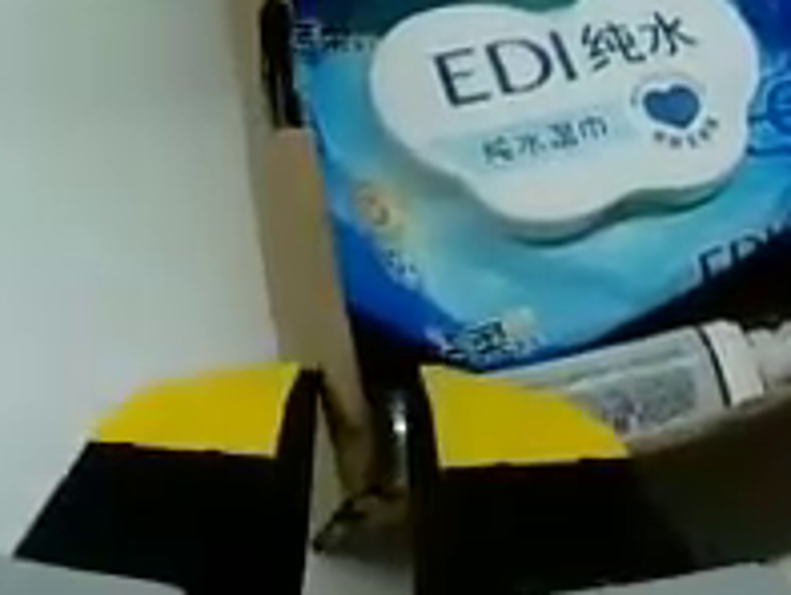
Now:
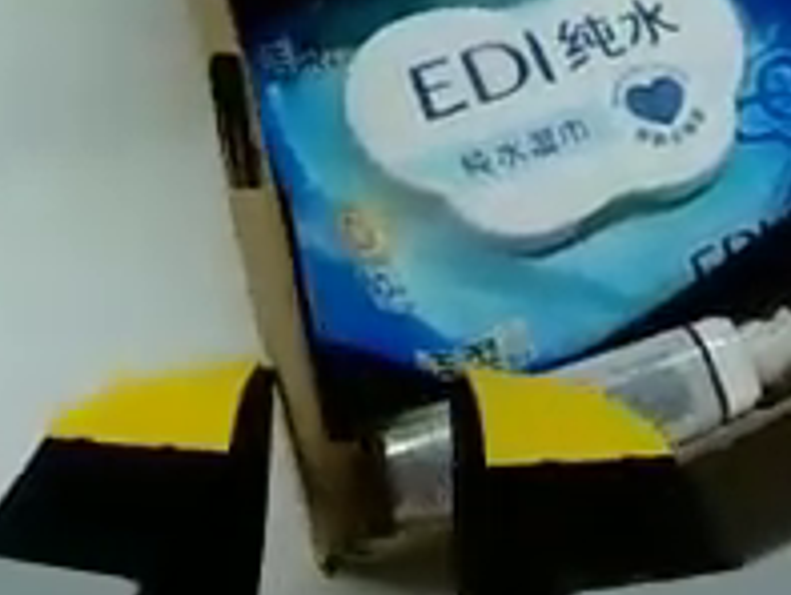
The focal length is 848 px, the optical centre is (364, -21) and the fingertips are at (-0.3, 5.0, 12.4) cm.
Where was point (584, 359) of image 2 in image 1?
[590, 351]
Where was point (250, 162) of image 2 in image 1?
[292, 109]
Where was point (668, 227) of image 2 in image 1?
[678, 228]
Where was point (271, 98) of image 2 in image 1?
[300, 70]
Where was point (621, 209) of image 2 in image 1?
[634, 206]
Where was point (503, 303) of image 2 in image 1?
[513, 289]
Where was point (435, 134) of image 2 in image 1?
[458, 120]
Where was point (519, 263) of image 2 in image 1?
[532, 251]
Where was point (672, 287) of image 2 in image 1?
[680, 286]
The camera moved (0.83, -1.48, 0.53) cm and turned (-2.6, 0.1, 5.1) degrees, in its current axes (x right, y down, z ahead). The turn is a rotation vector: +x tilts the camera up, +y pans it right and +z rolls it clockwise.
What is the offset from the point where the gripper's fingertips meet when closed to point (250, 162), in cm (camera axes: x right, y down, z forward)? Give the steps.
Same point in image 1: (292, 109)
Lens distortion: small
Corrected for the turn = (292, 109) rotated by (2.6, -0.1, -5.1) degrees = (301, 76)
Shift in y = 76 − 162 = -86 px
Pixels from centre = 76 − (-21) = 97 px
Depth = (focal length × move down − pixels from centre × move ahead) ÷ shift = (848 × (-1.48) − 97 × 0.53) ÷ (-86) = (-1255.04 − 51.41) ÷ (-86) = -1306.45 ÷ (-86) = 15.2 cm
Right of the camera = (x − centre x) × depth ÷ focal length = (250 − 364) × 15.2 ÷ 848 = -2.0 cm
Down from the camera = (y − centre y) × depth ÷ focal length = (162 − (-21)) × 15.2 ÷ 848 = 3.3 cm
From the fingertips = (right, down, depth) − fingertips = (-2.0, 3.3, 15.2) − (-0.3, 5.0, 12.4) = (-1.7, -1.7, 2.8) cm
Between the fingers? no
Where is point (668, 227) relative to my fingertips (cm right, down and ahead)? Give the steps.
Same point in image 1: (678, 228)
Lens distortion: noticeable, but triangulation still works here
Corrected for the turn = (678, 228) rotated by (2.6, -0.1, -5.1) degrees = (692, 158)
Shift in y = 158 − 227 = -69 px
Pixels from centre = 158 − (-21) = 179 px
Depth = (focal length × move down − pixels from centre × move ahead) ÷ shift = (848 × (-1.48) − 179 × 0.53) ÷ (-69) = (-1255.04 − 94.87) ÷ (-69) = -1349.91 ÷ (-69) = 19.6 cm
Right of the camera ≈ 7.6 cm
Down from the camera ≈ 6.2 cm
From the fingertips = (right, down, depth) − fingertips = (7.6, 6.2, 19.6) − (-0.3, 5.0, 12.4) = (7.9, 1.2, 7.2) cm
Between the fingers? no
